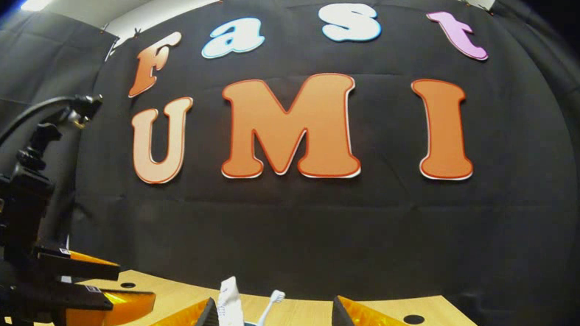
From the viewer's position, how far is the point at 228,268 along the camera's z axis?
1.940 feet

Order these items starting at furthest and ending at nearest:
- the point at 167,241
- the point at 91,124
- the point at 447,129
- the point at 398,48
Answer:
1. the point at 91,124
2. the point at 167,241
3. the point at 398,48
4. the point at 447,129

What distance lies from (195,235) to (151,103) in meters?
0.555

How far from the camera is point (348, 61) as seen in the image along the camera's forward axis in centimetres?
56.4

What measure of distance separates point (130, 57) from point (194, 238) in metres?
0.960

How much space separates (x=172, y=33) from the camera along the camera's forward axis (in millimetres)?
764

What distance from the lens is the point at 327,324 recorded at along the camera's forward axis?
15.50 inches

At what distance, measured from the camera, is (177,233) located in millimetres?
637

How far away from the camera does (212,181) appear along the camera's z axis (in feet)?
2.044

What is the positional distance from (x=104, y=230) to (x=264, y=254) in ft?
2.254

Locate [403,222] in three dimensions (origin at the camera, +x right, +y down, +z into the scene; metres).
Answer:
(0.272, 0.148, 0.494)

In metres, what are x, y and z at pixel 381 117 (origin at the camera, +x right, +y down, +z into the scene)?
(0.216, -0.130, 0.524)

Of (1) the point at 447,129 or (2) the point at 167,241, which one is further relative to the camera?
(2) the point at 167,241

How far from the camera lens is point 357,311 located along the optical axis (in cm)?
10.5

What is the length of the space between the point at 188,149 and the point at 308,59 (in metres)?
0.451

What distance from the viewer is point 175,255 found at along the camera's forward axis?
0.632 meters

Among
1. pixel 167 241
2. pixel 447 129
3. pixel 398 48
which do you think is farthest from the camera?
pixel 167 241

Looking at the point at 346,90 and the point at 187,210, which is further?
the point at 187,210

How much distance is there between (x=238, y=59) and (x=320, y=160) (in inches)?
17.38

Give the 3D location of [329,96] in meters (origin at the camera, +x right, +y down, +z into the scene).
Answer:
(0.097, -0.188, 0.557)

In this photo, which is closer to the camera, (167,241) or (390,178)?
(390,178)

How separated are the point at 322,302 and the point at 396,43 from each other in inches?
33.05

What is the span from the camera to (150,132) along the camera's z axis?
2.313 feet
